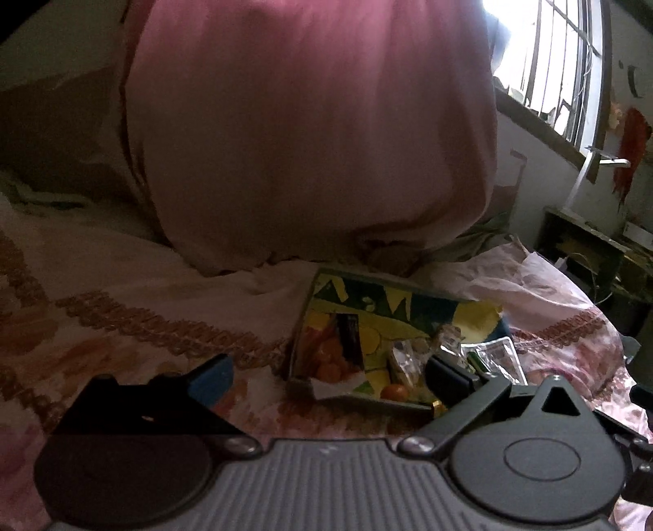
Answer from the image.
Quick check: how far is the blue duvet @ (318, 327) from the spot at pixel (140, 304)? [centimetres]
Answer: no blue duvet visible
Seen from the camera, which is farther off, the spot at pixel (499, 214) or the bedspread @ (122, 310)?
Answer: spot at pixel (499, 214)
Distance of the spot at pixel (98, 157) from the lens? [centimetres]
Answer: 53.5
